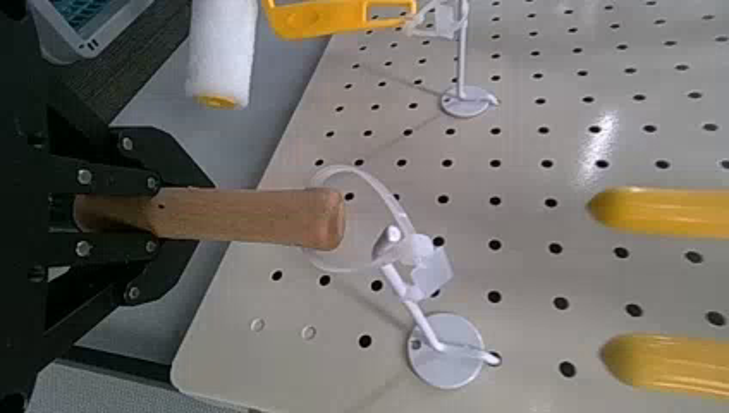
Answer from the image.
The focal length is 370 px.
Find the distance between the white hook @ <423, 322> and the camera.
A: 69 mm
B: 141 mm
C: 34 mm
Answer: B
Find the distance between the spot at pixel <346, 18> and the camera.
A: 49 mm
B: 23 mm
C: 104 mm
D: 224 mm
Answer: D
Find the distance between the spot at pixel <396, 355> and the camera.
A: 99 mm
B: 169 mm
Answer: B
Find the distance between the spot at pixel <373, 214> and the camera.
A: 220 mm
B: 310 mm
Answer: A
Find the distance between the spot at pixel <471, 123> and the camera.
A: 128 mm
B: 250 mm
Answer: B
